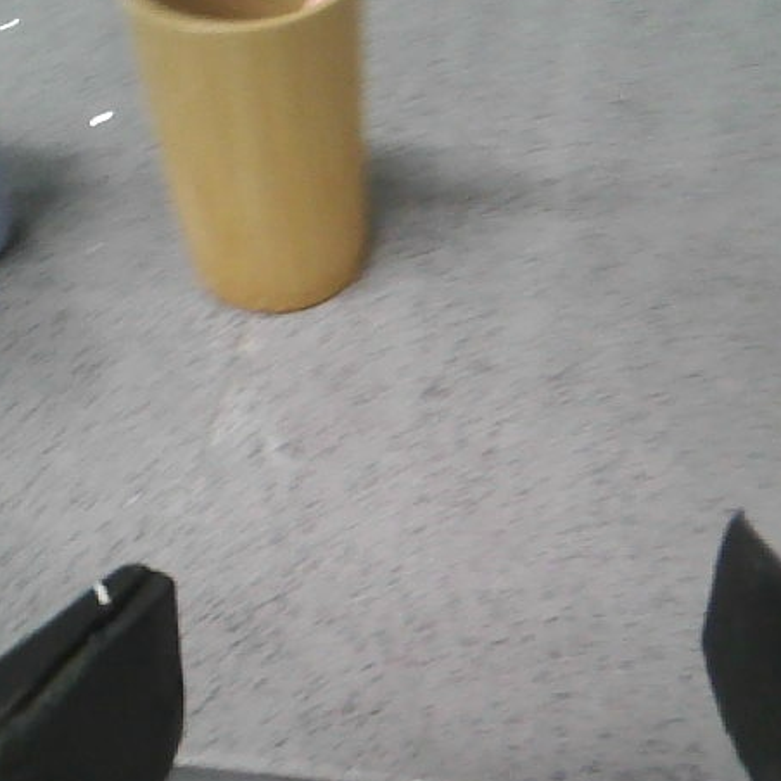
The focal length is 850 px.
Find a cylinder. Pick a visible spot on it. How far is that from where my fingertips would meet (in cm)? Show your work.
Where the fingertips would meet: pixel (443, 619), depth: about 11.7 cm
Cylinder: pixel (251, 73), depth: about 27.2 cm
Forward = object depth - fingertip depth = 27.2 - 11.7 = 15.5 cm
Right of the fingertips: about -5.7 cm
Down from the fingertips: about -13.1 cm
Total distance = sqrt(forward^2 + right^2 + down^2) = sqrt(15.5^2 + (-5.7)^2 + (-13.1)^2) = 21.1 cm
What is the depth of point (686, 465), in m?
0.323
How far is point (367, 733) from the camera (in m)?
0.267
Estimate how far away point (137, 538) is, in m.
0.306
